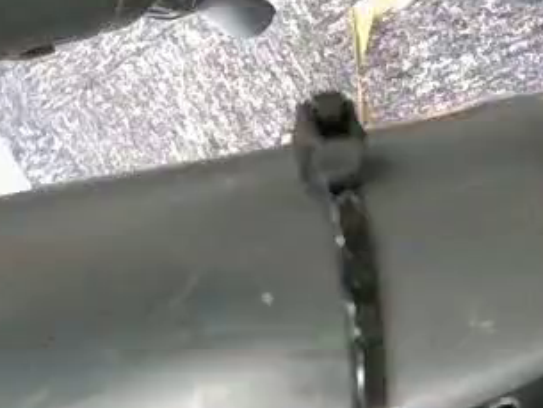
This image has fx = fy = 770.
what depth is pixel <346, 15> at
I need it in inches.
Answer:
Close to 28.2 inches.
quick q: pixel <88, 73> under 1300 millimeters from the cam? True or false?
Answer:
true
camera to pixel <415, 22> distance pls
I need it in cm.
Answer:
Roughly 68.0 centimeters.
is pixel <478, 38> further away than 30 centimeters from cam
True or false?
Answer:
true
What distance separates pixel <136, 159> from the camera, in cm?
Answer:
98.6 centimeters from the camera.
